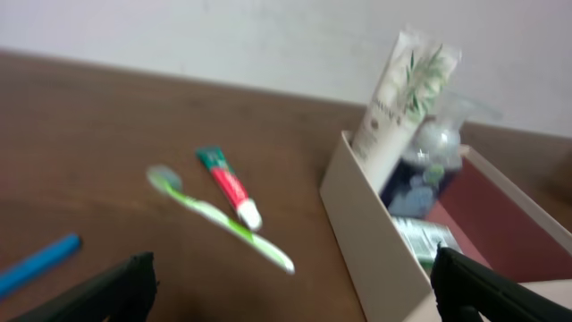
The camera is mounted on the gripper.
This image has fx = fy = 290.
Seen from the camera, does reaching the toothpaste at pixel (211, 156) from its left put the hand between the bottle at pixel (430, 165) and the toothpaste?
no
If the camera swivels sideways, in which direction, right or left, is the bottle at pixel (430, 165) lost before it is ever centred?
left
If this image were rotated 180 degrees, which side of the toothpaste would the gripper be on, right or left?
left
